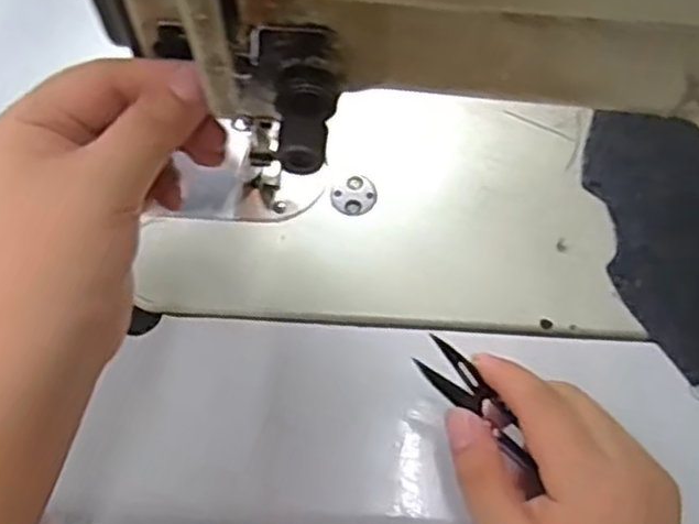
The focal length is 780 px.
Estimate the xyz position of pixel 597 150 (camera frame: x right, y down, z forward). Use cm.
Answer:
(13.6, -6.2, 42.6)

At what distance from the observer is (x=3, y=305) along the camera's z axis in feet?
0.804

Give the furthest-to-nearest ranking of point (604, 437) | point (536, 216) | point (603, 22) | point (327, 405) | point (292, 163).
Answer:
1. point (536, 216)
2. point (327, 405)
3. point (604, 437)
4. point (292, 163)
5. point (603, 22)

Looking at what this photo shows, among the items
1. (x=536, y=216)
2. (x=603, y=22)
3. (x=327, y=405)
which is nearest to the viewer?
(x=603, y=22)

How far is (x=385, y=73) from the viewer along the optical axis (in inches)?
11.45

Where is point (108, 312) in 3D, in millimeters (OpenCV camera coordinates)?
(-80, 17, 261)

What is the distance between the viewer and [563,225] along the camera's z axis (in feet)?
1.344

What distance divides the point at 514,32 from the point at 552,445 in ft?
0.521

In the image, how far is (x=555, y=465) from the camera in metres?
0.306

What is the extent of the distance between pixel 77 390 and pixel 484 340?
195mm

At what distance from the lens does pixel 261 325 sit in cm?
38.6

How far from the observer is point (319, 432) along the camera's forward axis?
14.25 inches

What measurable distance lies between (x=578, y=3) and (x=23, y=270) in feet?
0.632

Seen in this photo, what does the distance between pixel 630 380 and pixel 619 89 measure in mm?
152

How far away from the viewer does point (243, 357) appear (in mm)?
380

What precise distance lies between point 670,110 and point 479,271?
5.42 inches

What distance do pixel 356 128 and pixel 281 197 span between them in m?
0.058

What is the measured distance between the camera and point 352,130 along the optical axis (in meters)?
0.430

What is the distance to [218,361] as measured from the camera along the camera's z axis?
0.380 metres

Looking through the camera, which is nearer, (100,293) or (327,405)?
(100,293)

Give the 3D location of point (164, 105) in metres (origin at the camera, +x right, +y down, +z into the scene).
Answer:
(-0.062, -0.053, 0.263)

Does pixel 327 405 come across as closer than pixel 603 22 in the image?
No

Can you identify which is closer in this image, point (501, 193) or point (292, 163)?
point (292, 163)
